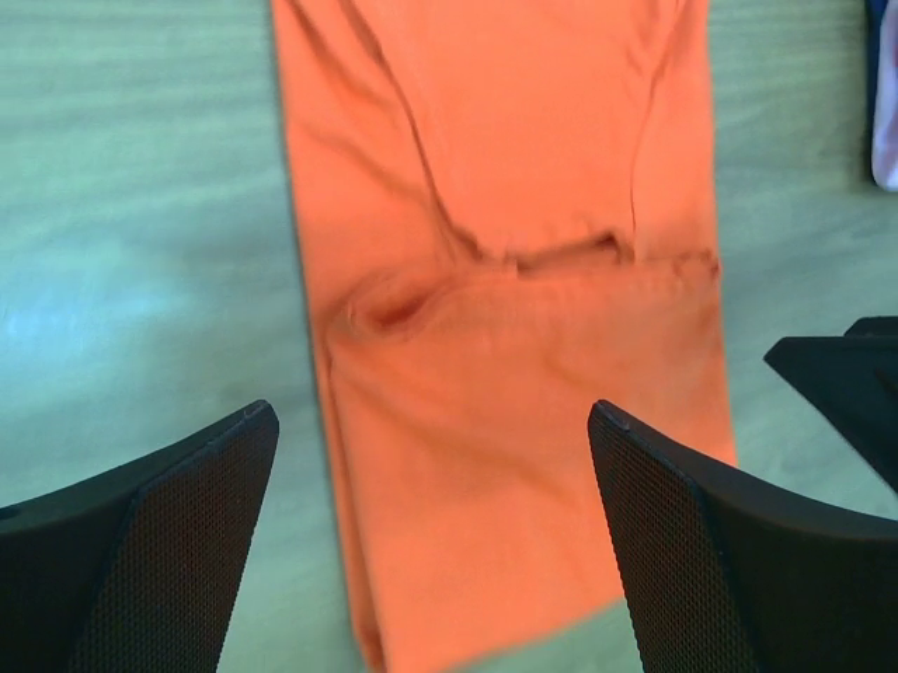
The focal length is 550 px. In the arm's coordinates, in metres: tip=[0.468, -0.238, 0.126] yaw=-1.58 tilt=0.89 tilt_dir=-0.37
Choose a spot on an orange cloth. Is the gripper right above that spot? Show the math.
Orange cloth: pixel (503, 161)
Where the gripper would land: (348, 374)
Gap right in the picture ≈ 0.077 m
Gap up in the picture ≈ 0.099 m
Picture right, in the arm's axes = (cos(yaw), sin(yaw)) = (cos(-1.58), sin(-1.58)) = (-0.009, -1.000)
Picture up, in the arm's axes = (-sin(yaw), cos(yaw)) = (1.000, -0.009)
Move = gap right * picture right + gap up * picture up = 0.077 * (-0.009, -1.000) + 0.099 * (1.000, -0.009) = (0.098, -0.078) m
Target = tip + move = (0.468, -0.238) + (0.098, -0.078) = (0.566, -0.316) m
Distance to move = sqrt(0.098^2 + (-0.078)^2) = 0.125 m
Lined up (within 0.02 m)? 0.125 >= 0.02, so no
